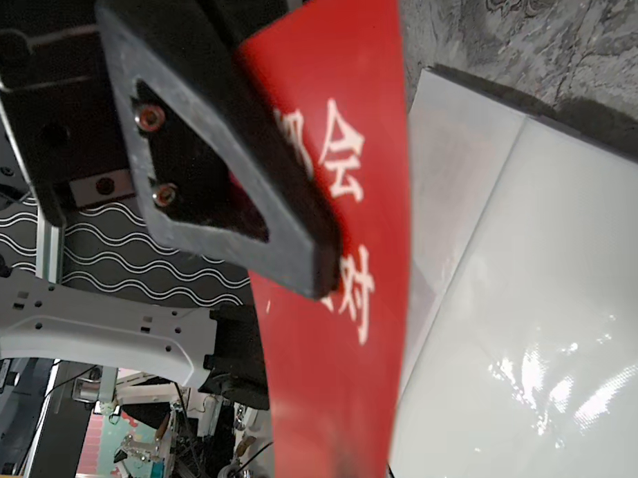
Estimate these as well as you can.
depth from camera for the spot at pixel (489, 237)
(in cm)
27.6 centimeters from the camera.
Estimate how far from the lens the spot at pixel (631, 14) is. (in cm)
Estimated at 23.3 centimeters.
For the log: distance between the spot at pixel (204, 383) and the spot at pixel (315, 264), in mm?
That's roughly 414 millimeters.
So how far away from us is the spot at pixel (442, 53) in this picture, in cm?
Somewhere near 41.8 centimeters.
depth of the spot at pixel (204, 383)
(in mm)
Close to 456 millimeters.
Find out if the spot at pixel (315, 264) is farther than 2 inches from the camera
Yes.
